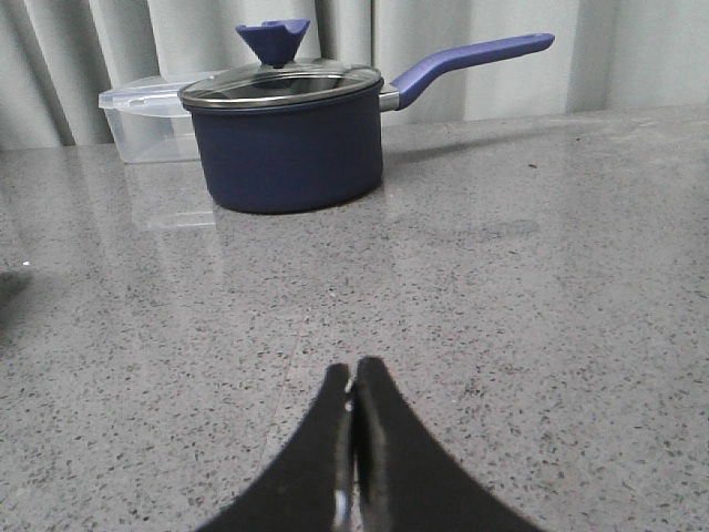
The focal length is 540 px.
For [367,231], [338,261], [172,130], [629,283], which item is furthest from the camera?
[172,130]

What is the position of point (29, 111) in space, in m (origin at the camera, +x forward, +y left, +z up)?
(0.715, 0.418, 0.184)

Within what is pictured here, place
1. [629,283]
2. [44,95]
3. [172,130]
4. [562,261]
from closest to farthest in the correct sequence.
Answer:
1. [629,283]
2. [562,261]
3. [172,130]
4. [44,95]

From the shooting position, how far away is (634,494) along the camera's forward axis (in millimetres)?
181

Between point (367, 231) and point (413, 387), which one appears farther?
point (367, 231)

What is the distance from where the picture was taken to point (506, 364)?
24.6 cm

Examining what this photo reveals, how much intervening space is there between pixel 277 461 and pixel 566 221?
0.344 m

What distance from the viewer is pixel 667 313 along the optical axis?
0.888 feet

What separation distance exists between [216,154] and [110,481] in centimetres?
27.8

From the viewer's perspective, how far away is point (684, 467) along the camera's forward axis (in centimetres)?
18.9

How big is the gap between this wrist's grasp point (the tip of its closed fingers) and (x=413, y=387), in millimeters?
126

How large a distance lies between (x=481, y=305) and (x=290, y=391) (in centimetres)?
11.3

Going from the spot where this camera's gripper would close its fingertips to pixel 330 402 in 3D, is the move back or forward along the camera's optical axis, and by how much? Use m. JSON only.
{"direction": "back", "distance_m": 0.023}

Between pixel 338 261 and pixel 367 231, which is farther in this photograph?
pixel 367 231

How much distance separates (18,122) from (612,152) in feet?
2.349

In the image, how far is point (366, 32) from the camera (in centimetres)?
63.3

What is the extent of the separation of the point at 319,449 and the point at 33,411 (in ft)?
0.723

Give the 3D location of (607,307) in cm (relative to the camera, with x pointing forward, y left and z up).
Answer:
(27.9, -13.0, -2.8)

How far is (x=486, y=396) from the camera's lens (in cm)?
22.9

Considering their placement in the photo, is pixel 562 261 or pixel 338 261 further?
pixel 338 261

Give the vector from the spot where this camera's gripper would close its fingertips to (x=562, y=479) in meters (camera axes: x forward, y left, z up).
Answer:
(0.073, -0.070, -0.046)

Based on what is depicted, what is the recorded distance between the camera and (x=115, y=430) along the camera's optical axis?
231 millimetres

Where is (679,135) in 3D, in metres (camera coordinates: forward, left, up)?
(0.532, -0.318, 0.113)

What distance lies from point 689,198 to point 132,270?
0.393 m

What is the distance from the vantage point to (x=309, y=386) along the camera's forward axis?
0.802 feet

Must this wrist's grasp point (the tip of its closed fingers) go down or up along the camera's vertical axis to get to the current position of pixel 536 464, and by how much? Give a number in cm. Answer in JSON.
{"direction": "down", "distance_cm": 4.3}

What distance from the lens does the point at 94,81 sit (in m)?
0.720
